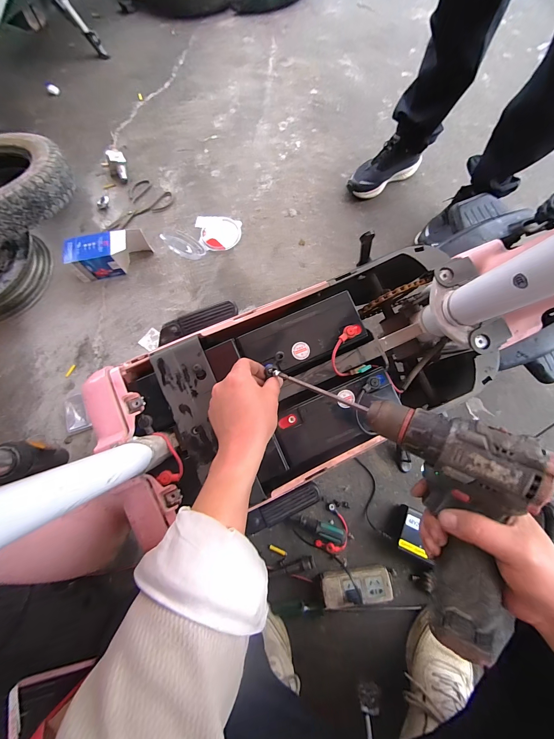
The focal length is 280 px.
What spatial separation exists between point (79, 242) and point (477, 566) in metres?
0.987

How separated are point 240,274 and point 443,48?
632 millimetres

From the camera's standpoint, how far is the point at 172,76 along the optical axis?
1.102 metres

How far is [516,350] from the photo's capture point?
0.471 m

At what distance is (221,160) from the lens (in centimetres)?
93.3

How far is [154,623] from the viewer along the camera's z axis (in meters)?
0.218

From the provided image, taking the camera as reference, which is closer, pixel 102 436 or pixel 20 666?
pixel 102 436

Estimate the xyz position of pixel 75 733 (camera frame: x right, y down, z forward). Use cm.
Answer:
(-13.0, 23.6, 18.3)

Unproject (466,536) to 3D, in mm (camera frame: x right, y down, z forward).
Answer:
(160, 141, 238)

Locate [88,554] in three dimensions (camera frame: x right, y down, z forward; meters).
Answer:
(-0.253, 0.249, 0.379)

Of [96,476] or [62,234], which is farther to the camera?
[62,234]

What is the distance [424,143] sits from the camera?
0.755m

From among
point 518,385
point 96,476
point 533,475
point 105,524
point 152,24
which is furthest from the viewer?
point 152,24

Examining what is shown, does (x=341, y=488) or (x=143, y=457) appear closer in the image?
(x=143, y=457)

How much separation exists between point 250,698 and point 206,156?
1.258 metres

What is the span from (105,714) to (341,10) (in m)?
2.093

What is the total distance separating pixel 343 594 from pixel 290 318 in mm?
521

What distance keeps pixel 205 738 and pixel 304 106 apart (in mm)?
1469

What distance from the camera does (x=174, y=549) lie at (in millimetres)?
241

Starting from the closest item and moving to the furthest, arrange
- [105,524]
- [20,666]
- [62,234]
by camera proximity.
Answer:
[105,524] < [20,666] < [62,234]

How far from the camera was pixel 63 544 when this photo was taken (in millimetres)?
349

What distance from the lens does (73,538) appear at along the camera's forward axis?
0.360m

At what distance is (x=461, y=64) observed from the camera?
0.595 m
